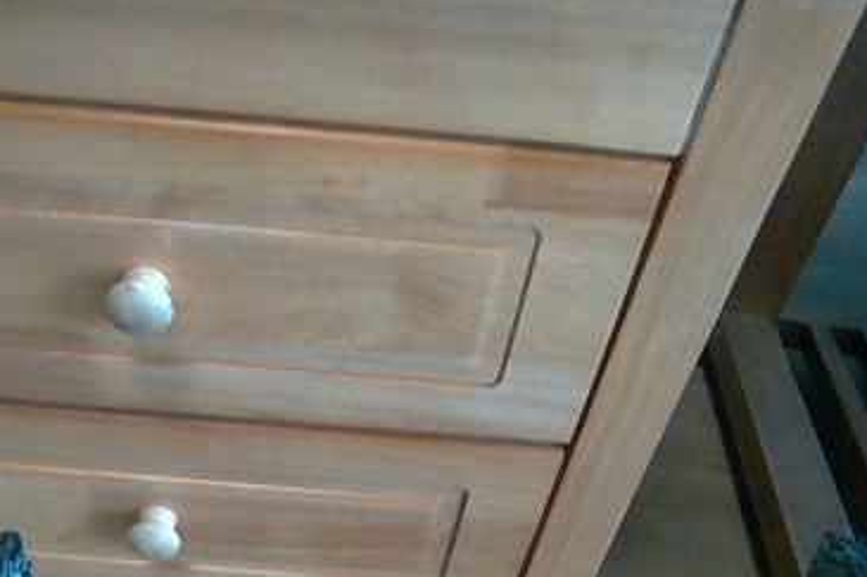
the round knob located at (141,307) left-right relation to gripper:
left
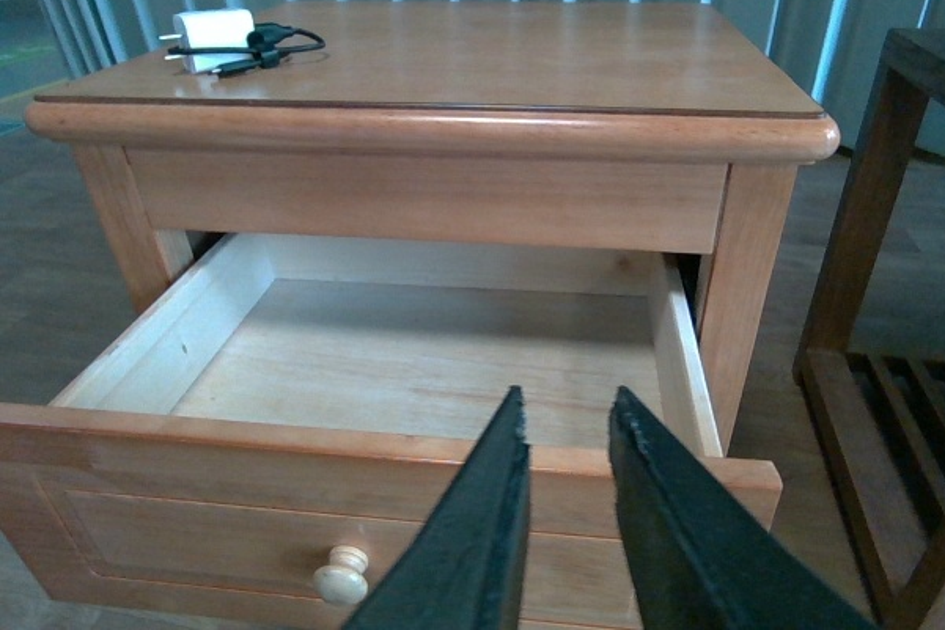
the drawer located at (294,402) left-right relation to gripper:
left
